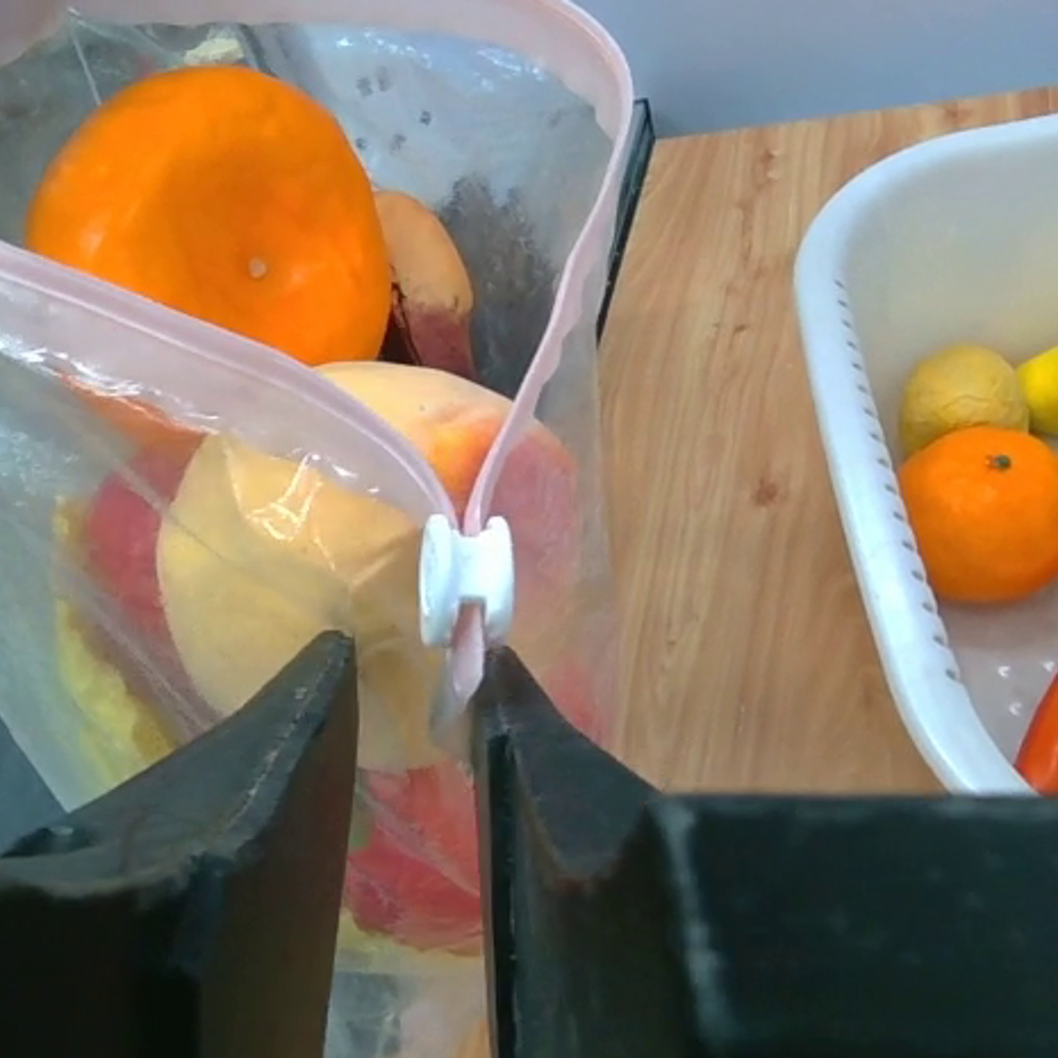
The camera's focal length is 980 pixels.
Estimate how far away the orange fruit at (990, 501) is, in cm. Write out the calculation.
True span ≈ 7.3 cm
Endpoints: (970, 429), (1018, 597)
Span in pixels = √((1018 - 970)² + (597 - 429)²) = 175 px
Distance = focal length · true span / span in pixels = 980 · 7.3 / 175 = 40.9 cm
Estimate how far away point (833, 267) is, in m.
0.39
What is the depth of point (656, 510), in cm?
53.4
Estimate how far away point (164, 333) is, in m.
0.14
